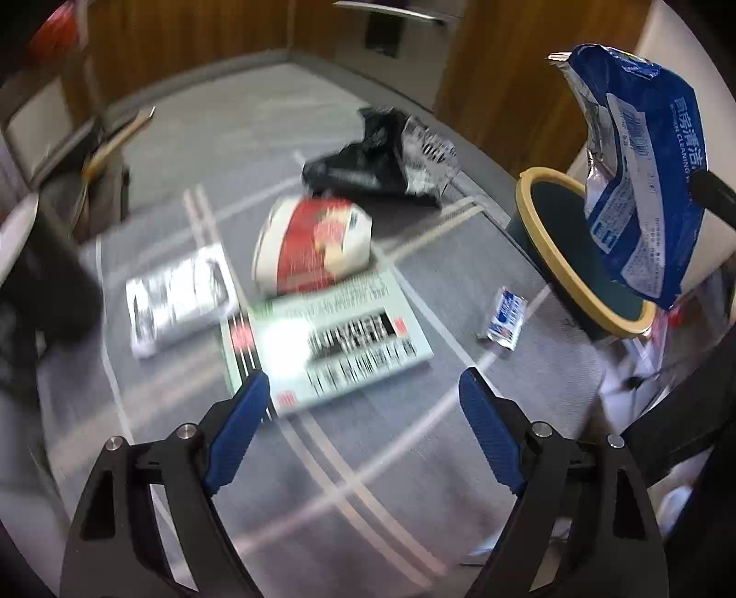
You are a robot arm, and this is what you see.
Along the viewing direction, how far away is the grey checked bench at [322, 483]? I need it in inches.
5.7 in.
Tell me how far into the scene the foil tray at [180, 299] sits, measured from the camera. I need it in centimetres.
17.8 cm.
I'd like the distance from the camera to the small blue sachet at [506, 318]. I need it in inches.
8.3 in.
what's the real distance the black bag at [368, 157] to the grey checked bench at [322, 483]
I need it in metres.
0.255 m.
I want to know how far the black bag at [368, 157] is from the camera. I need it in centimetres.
22.9 cm.
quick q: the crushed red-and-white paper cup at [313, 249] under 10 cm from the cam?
No.
